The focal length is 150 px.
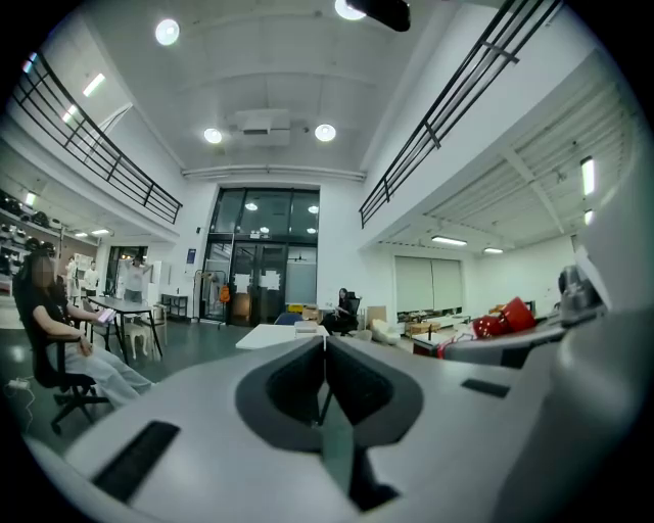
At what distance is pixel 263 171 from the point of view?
416.4cm

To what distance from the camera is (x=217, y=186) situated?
416.5 cm

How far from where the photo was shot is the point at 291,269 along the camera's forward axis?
14.255 ft

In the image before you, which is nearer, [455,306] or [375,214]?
[375,214]

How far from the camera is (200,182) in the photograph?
4016mm

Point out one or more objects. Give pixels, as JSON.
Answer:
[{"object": "bottle", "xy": [503, 320]}]

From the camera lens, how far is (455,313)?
15.698 ft

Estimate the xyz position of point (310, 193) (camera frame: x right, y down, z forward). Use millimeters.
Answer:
(-534, -2310, 4912)

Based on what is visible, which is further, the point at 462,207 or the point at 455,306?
the point at 455,306

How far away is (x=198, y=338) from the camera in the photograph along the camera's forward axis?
245.9cm

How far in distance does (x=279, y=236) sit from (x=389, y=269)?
3456 millimetres

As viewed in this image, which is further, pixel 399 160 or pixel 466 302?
pixel 466 302

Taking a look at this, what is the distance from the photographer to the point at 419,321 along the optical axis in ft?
13.020

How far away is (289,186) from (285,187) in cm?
14.8

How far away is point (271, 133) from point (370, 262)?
14.878ft

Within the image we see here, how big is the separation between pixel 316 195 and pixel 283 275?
283.5 centimetres

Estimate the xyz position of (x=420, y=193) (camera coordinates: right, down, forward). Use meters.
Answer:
(1.354, -0.988, 1.908)

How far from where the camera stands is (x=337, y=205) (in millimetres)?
4632
